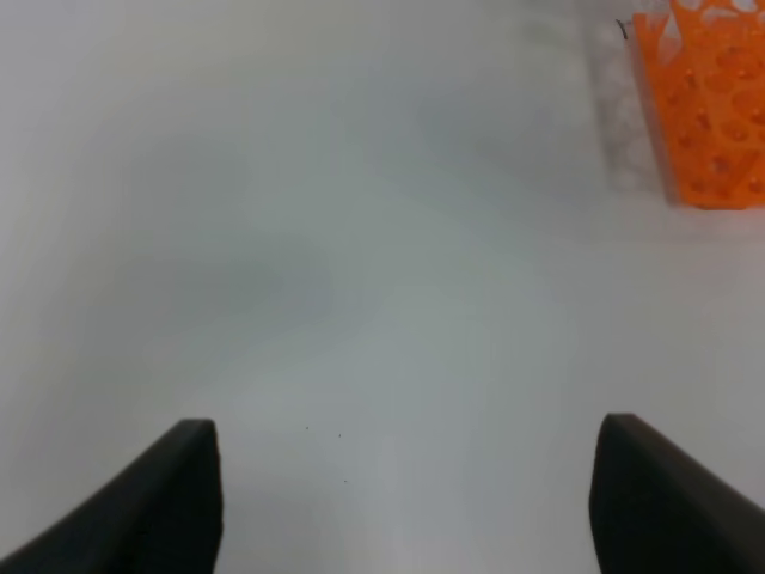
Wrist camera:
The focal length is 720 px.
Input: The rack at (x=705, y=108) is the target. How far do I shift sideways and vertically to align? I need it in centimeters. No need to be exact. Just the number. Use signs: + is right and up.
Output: 18, 1
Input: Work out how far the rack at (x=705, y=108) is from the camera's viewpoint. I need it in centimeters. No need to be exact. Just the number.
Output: 43
